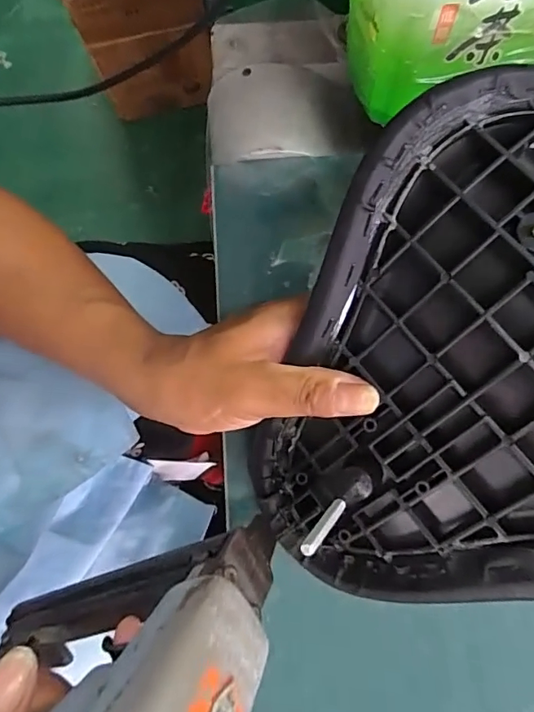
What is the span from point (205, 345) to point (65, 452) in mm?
210

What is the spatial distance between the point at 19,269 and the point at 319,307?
172mm

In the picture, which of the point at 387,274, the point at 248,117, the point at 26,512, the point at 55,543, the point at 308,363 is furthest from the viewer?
the point at 55,543

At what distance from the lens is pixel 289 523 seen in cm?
26.1

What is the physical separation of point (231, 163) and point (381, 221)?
0.151 meters

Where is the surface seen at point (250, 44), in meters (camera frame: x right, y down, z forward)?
(-0.012, -0.223, 0.304)

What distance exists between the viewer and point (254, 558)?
0.745 ft

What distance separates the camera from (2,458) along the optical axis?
348 mm

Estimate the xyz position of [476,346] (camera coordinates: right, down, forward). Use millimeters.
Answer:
(86, -5, 194)

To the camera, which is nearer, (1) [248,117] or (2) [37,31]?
(1) [248,117]

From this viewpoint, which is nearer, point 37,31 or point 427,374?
point 427,374

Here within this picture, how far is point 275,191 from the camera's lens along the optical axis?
0.301 metres

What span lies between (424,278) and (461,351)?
3.5cm

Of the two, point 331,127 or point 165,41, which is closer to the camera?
point 331,127

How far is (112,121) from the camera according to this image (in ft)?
3.632

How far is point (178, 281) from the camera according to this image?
0.432 meters

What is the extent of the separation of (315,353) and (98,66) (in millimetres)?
1022

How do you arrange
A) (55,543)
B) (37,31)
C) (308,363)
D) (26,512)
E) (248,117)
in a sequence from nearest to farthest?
1. (308,363)
2. (248,117)
3. (26,512)
4. (55,543)
5. (37,31)

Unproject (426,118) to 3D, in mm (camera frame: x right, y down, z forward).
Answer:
(61, -91, 166)

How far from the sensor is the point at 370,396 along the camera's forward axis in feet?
0.676

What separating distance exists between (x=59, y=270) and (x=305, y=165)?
0.166 metres

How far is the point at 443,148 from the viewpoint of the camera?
0.567ft

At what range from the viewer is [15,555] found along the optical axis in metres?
0.329
